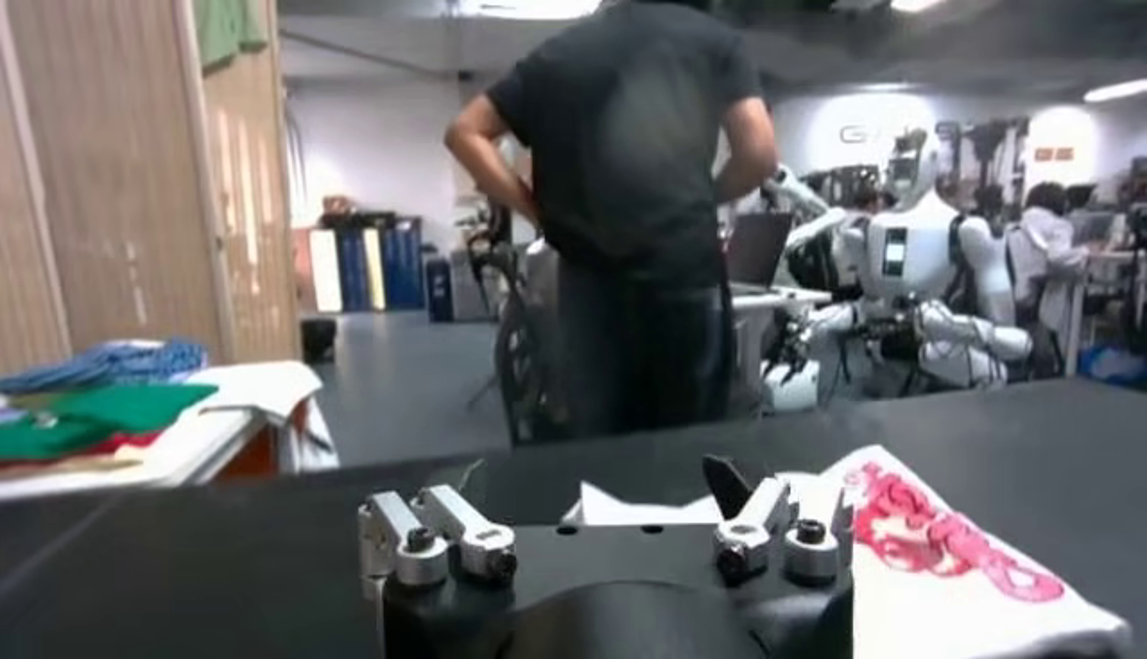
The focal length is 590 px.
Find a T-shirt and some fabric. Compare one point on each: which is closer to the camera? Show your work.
T-shirt: at (615, 99), depth ~ 109.0 cm
Fabric: at (228, 31), depth ~ 218.4 cm
Comparison: 109.0 < 218.4
Closer: T-shirt
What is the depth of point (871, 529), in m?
0.395
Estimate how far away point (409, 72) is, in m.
5.960
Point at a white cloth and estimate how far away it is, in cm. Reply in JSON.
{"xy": [269, 387], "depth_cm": 98.6}
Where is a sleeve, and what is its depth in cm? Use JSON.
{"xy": [508, 95], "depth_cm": 122.2}
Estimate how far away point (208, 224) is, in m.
1.897
